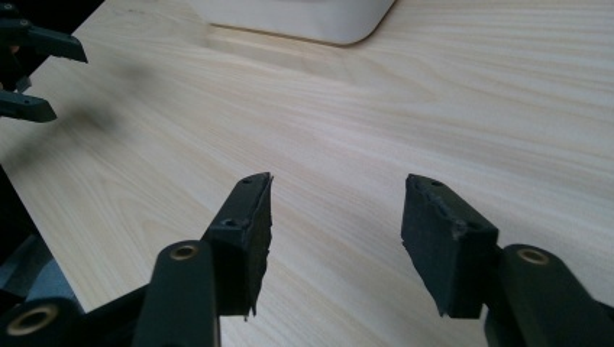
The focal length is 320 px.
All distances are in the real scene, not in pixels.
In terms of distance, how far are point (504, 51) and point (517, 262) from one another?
17.1 cm

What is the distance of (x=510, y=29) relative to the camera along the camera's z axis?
0.633 feet

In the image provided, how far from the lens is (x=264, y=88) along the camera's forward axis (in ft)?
0.844

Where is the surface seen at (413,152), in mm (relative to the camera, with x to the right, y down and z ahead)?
(61, -12, 180)

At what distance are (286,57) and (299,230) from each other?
6.12 inches

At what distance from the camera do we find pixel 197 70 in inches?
12.28

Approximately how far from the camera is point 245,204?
0.082 metres

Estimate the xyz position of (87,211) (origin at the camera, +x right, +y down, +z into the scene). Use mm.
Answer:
(-191, 34, 272)

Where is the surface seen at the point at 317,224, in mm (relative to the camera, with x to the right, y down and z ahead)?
(6, 30, 181)

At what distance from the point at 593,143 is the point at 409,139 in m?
0.083

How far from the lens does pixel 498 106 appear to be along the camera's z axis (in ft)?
0.567

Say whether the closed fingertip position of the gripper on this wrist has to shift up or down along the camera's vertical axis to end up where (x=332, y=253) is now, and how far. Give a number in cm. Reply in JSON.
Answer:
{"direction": "down", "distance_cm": 3.7}

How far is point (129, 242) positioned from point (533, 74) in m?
0.287

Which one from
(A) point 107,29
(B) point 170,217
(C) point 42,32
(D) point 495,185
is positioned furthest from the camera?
(A) point 107,29

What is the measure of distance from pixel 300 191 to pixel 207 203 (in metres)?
0.071

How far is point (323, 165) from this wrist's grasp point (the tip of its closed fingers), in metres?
0.087

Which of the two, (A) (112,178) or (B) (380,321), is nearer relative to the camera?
(B) (380,321)

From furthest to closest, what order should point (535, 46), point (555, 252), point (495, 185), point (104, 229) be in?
1. point (104, 229)
2. point (535, 46)
3. point (495, 185)
4. point (555, 252)

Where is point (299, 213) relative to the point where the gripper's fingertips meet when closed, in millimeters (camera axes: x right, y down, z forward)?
(-13, 17, 77)

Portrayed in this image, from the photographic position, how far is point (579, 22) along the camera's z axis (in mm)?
177

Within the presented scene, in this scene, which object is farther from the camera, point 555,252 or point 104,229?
point 104,229

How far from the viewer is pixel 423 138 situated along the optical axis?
181mm

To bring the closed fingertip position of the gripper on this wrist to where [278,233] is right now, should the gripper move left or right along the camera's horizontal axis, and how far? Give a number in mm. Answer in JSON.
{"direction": "left", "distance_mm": 25}

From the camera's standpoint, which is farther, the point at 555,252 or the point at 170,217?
the point at 170,217

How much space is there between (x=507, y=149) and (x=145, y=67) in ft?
1.204

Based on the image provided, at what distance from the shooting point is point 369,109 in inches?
8.12

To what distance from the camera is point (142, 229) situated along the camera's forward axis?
0.771 ft
